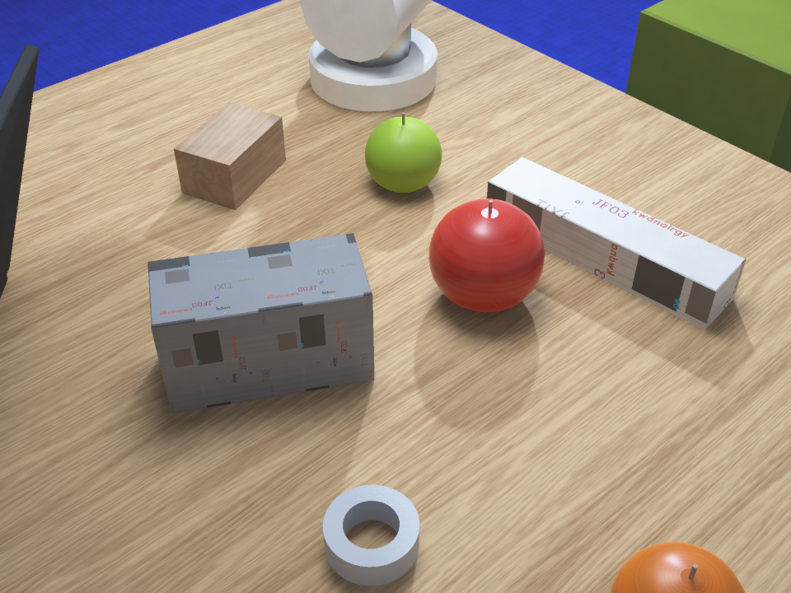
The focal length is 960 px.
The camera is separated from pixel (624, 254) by 0.69 m.
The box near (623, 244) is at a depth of 0.69 m.
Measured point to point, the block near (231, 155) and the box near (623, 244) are 0.31 m apart.
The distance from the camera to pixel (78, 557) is 0.54 m.
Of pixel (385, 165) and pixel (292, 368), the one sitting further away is pixel (385, 165).
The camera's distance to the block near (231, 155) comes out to 0.77 m.
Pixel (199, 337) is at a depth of 0.58 m.
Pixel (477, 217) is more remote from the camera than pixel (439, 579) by 0.12 m.
